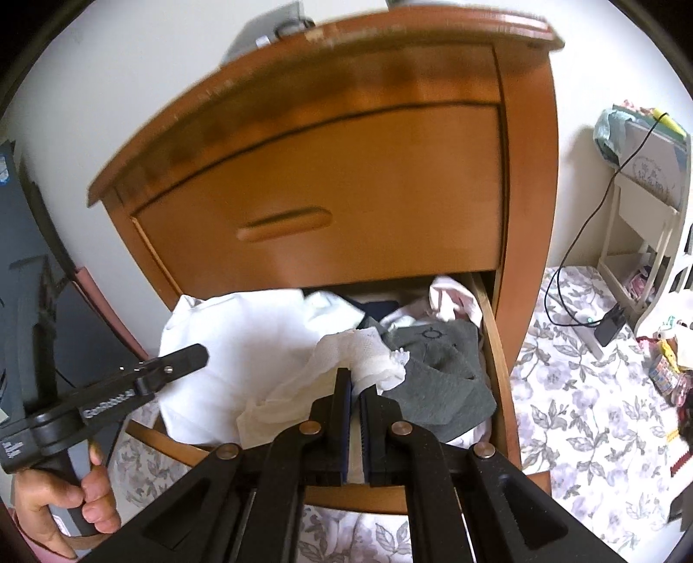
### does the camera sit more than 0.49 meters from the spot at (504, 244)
nope

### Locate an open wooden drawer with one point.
(494, 347)

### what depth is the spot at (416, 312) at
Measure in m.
0.309 meters

